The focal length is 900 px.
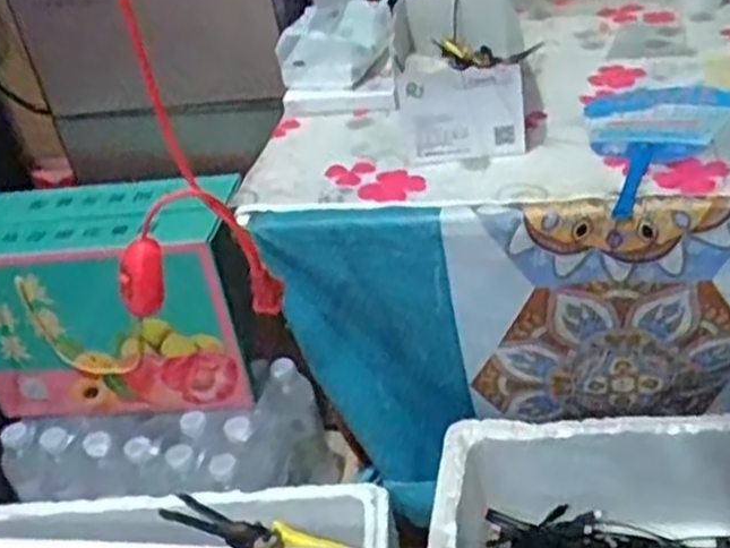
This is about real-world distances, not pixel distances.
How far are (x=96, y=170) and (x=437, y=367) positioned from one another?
51.5 cm

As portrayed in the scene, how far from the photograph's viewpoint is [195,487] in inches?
39.95

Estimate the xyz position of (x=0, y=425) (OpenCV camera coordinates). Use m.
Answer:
(-0.436, 0.181, 1.110)

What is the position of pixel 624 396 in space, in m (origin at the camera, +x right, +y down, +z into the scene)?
(0.268, 0.127, 0.913)

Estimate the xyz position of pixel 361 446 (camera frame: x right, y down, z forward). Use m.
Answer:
(-0.003, 0.187, 0.977)

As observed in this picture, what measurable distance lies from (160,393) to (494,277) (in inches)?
18.33

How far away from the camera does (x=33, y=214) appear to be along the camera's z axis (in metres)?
1.065

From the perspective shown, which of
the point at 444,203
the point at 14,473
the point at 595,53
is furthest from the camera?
the point at 14,473

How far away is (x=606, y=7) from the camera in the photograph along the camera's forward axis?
1.130m

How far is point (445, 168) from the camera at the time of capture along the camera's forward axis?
878mm

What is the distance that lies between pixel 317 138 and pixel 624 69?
34.2cm

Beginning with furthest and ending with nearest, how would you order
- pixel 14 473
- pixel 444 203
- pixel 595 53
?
1. pixel 14 473
2. pixel 595 53
3. pixel 444 203

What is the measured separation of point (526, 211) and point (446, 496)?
0.916ft

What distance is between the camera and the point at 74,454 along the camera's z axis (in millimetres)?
1110

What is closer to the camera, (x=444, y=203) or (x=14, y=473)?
(x=444, y=203)

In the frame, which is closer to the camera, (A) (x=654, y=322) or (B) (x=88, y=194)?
(A) (x=654, y=322)

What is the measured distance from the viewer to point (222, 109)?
1.019m

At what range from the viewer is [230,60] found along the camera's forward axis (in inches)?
41.55

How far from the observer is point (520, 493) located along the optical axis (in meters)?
0.915

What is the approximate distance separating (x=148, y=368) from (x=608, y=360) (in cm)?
52.7

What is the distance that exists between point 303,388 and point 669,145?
55.5cm

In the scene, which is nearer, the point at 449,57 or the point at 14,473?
the point at 449,57

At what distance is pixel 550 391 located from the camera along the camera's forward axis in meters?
0.919
